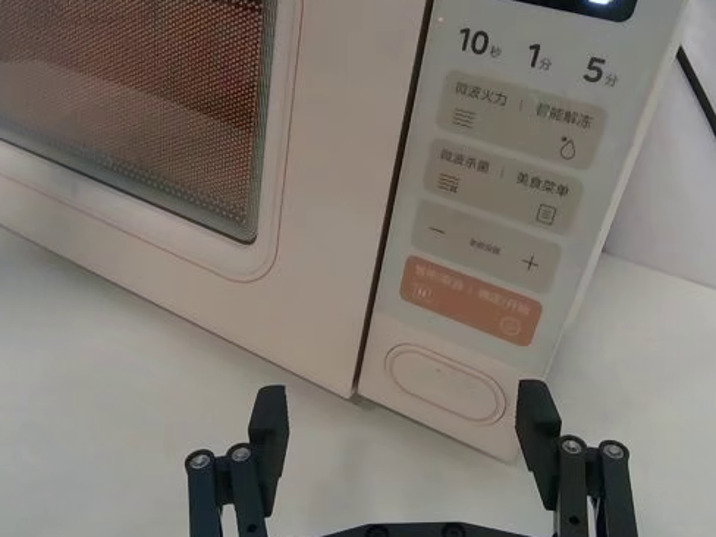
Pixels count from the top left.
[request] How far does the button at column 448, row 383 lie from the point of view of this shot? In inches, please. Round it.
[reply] 10
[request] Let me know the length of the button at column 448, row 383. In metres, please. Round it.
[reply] 0.06
